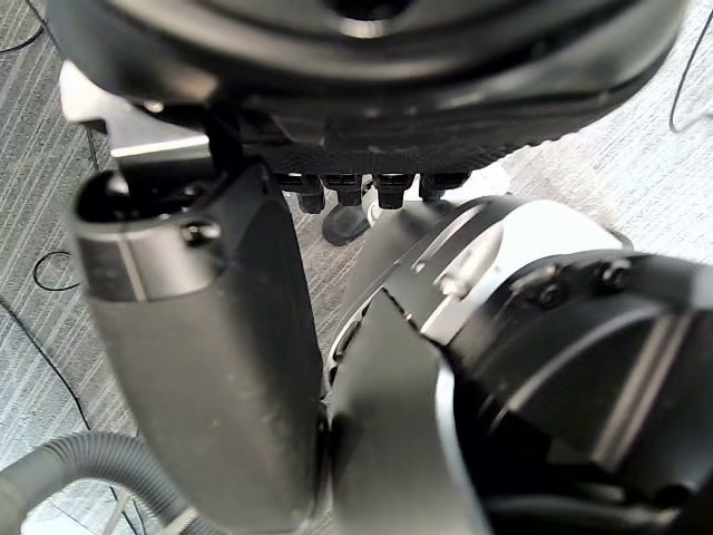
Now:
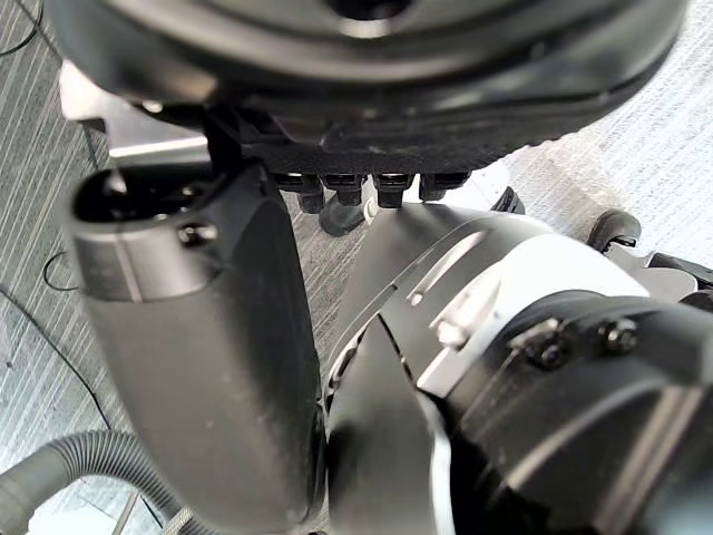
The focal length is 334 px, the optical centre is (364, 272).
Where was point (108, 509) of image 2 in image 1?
[84, 520]
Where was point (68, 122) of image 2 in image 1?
[69, 122]
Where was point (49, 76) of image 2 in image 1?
[53, 74]
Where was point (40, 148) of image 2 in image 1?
[39, 146]
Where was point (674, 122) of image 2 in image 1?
[663, 147]
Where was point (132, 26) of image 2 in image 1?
on the gripper
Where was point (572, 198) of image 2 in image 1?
hidden
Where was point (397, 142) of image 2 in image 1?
on the gripper
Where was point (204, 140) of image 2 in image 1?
on the gripper
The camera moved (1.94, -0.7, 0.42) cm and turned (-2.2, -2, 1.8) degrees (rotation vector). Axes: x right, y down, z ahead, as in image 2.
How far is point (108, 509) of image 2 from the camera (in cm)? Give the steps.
Match in image 1: (84, 520)
Lens distortion: too large to triangulate
Depth ~ 87.8 cm
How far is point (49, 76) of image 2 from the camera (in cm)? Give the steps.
Match in image 1: (53, 74)
Lens distortion: too large to triangulate
Depth ~ 55.3 cm
